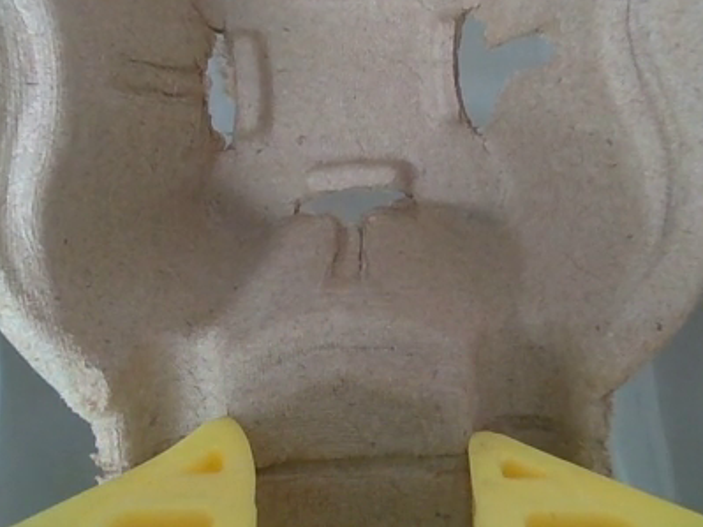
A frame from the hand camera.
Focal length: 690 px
Depth reading at the spot at pixel (488, 258) in mm?

~105 mm

How far back from the lens is the spot at pixel (138, 136) in mm?

~102 mm

How far does the spot at pixel (684, 44) lie from the point of view of this shot in mm?

~80 mm

Work out how far the spot at pixel (259, 274) is from the camera's viewpoint. (in mm)

~106 mm

